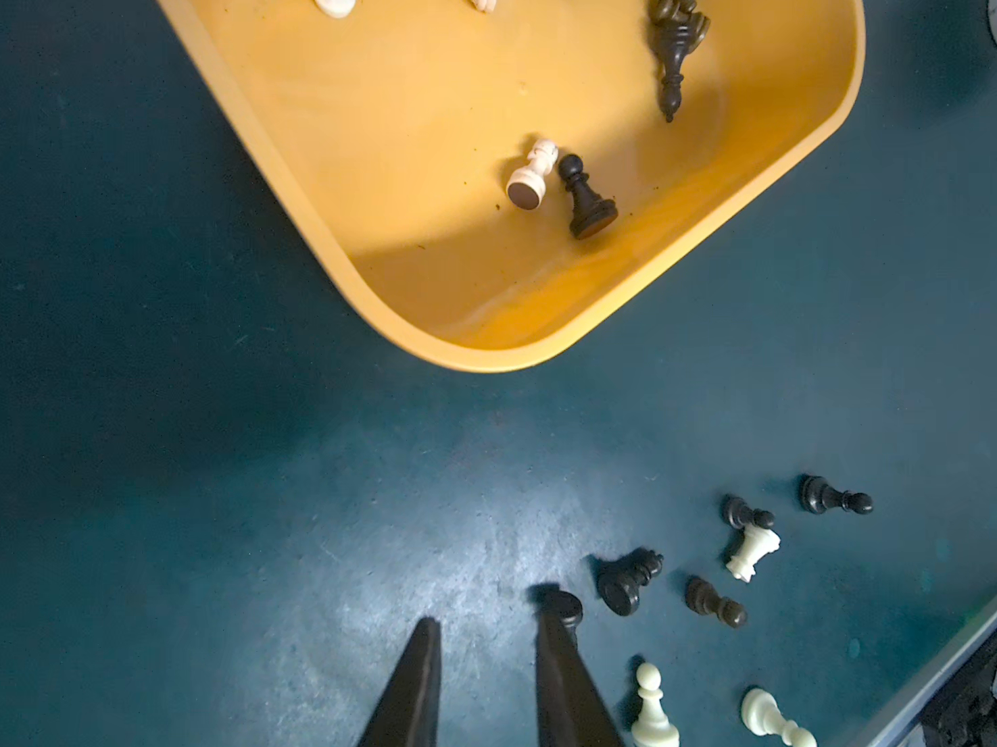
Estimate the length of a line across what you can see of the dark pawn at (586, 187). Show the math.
Real span ≈ 3.2 cm
Edges: (581, 159), (596, 232)
Span in pixels = √((596 − 581)² + (232 − 159)²) = 75 px
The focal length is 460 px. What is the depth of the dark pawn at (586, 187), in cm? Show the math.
Depth = focal length × real span ÷ span in pixels = 460 × 3.2 ÷ 75 = 19.6 cm
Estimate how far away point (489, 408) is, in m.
0.19
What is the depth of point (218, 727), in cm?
15.6
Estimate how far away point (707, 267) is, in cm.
23.9
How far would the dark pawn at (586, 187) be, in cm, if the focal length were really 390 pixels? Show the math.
Depth = focal length × real span ÷ span in pixels = 390 × 3.2 ÷ 75 = 16.6 cm
